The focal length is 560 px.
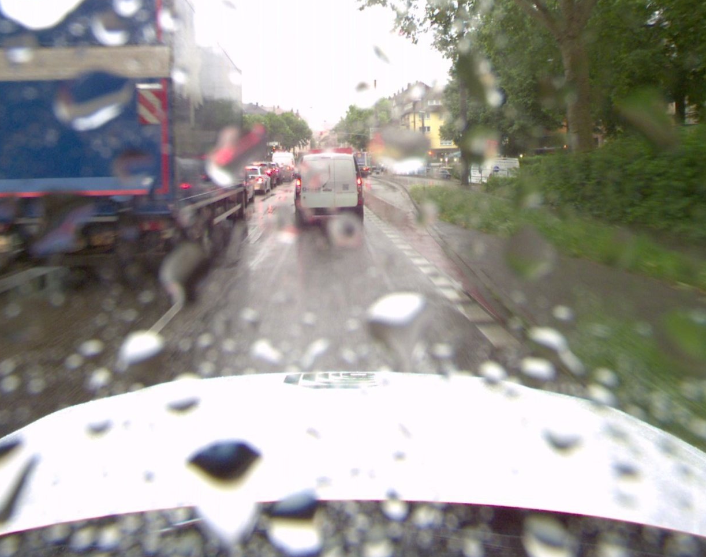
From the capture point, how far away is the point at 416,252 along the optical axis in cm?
959

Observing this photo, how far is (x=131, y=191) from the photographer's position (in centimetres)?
647

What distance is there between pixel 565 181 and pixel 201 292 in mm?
11854

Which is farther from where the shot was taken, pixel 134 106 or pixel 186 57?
pixel 186 57

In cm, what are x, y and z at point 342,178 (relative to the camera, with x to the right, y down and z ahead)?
(-29, -238, 1341)

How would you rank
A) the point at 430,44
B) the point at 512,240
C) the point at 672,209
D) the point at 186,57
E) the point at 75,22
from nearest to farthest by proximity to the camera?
the point at 75,22
the point at 186,57
the point at 512,240
the point at 672,209
the point at 430,44

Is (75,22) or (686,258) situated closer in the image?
(75,22)

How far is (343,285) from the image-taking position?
13.6 metres

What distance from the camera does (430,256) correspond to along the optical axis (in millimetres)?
9148

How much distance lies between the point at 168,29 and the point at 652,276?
21.1ft

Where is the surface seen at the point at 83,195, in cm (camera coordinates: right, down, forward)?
(-324, -97, 646)

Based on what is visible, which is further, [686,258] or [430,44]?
[430,44]

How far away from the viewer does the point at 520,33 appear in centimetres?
2026

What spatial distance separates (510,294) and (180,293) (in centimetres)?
385

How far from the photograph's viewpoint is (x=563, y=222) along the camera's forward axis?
9.76 metres

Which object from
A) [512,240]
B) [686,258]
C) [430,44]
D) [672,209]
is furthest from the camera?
[430,44]

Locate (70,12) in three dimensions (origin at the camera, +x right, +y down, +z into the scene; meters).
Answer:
(-3.43, -3.12, 6.10)

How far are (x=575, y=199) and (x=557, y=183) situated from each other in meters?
1.00

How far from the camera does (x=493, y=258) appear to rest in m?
8.73

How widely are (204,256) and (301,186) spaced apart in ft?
22.6

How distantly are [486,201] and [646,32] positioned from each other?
21.5 metres

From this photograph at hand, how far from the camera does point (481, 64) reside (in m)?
46.9

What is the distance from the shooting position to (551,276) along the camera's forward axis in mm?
7347
